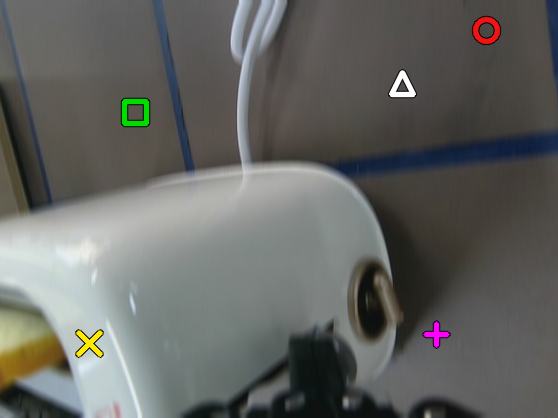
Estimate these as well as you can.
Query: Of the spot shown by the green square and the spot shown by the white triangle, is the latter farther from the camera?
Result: nope
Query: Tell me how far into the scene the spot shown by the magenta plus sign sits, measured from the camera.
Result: approx. 24.1 centimeters
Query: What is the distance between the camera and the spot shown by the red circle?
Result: approx. 19.4 centimeters
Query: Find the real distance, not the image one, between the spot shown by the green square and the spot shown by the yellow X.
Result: approx. 25.8 centimeters
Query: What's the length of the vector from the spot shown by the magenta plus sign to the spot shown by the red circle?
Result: approx. 15.6 centimeters
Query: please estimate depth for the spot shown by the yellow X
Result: approx. 14.1 centimeters
